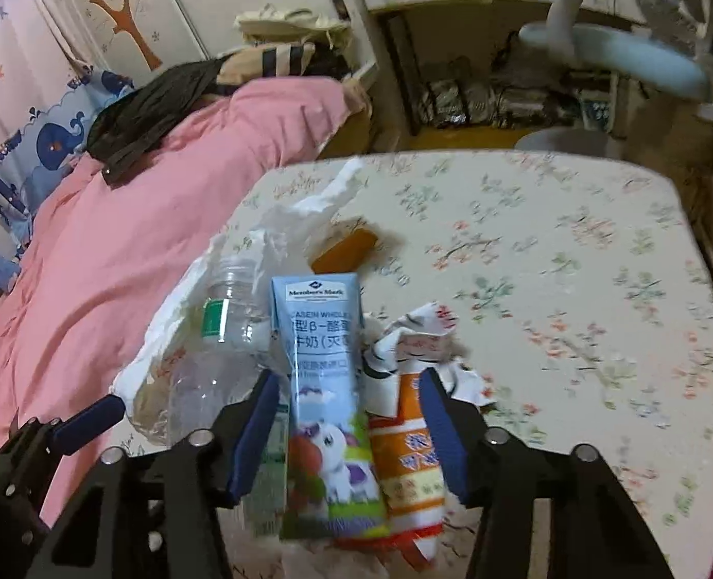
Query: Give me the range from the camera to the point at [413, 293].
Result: 0.227 m
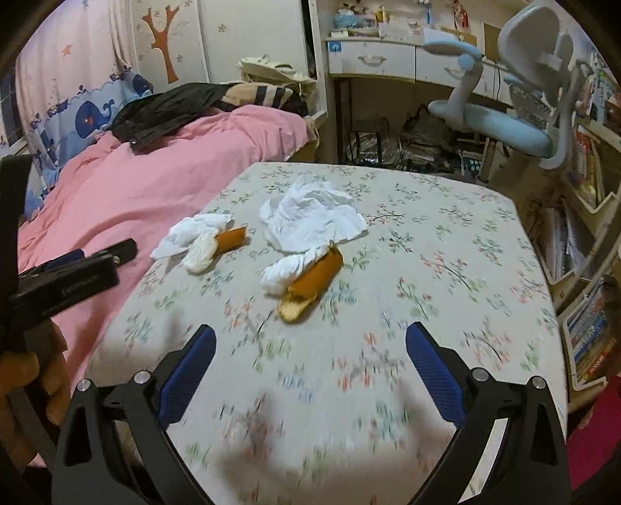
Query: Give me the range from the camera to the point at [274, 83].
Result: 0.815 m
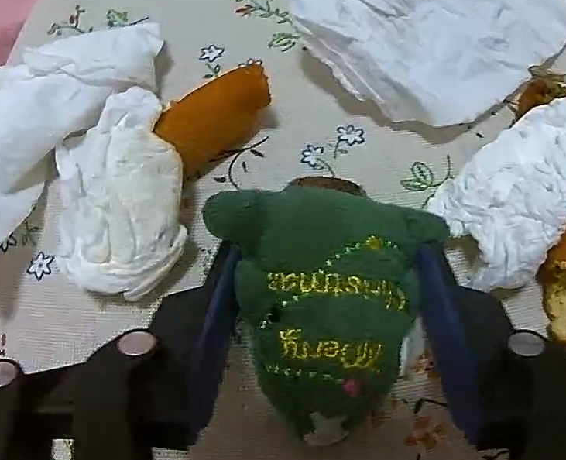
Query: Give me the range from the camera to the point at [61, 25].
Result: 0.182 m
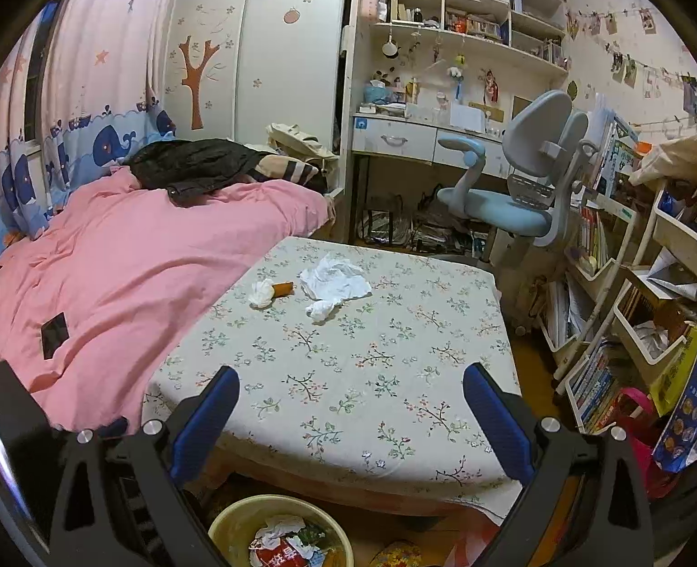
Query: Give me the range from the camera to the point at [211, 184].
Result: 0.782 m
